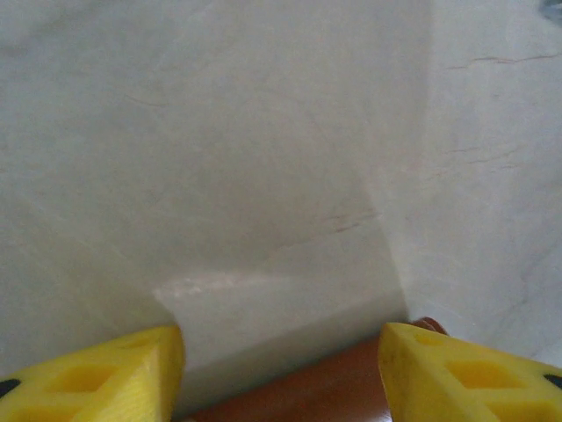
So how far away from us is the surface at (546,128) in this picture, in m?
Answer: 0.125 m
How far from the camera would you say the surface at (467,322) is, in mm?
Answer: 152 mm
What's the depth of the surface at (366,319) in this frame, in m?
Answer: 0.122 m
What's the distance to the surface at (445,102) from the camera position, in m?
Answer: 0.101 m
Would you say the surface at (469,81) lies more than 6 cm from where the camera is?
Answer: yes
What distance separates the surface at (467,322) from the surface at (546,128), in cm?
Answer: 8.5 cm
